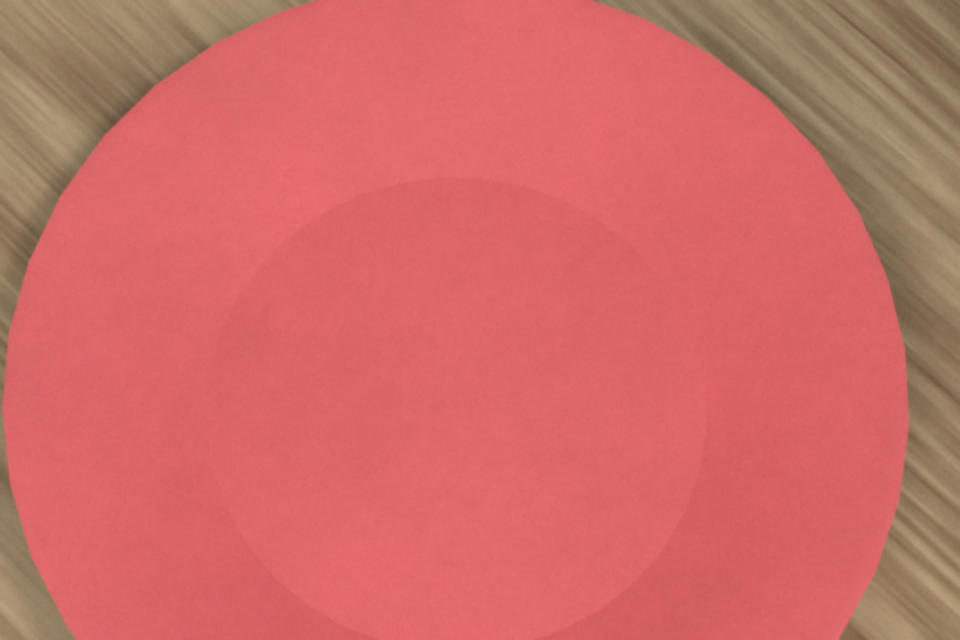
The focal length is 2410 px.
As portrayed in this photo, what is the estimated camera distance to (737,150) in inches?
22.86

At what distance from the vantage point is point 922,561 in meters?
0.564

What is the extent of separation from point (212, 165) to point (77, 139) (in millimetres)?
40

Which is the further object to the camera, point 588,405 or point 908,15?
point 908,15

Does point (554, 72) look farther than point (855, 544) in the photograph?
Yes

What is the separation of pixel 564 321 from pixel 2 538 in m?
0.142

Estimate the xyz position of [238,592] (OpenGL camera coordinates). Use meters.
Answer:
(-0.055, -0.062, -0.550)

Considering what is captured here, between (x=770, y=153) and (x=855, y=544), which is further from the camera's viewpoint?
(x=770, y=153)

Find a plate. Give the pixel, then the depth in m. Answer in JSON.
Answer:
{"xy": [455, 345], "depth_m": 0.576}

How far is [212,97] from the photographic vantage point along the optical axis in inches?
22.86

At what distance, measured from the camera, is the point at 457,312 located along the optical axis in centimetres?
57.9

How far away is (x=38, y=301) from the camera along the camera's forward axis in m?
0.558

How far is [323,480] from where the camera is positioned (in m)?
0.563

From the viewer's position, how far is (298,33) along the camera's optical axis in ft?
1.921

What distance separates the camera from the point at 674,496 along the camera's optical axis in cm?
56.4

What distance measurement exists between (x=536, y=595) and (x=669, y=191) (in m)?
0.105

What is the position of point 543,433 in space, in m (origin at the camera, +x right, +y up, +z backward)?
(0.015, -0.027, -0.569)

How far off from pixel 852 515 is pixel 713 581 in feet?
0.115
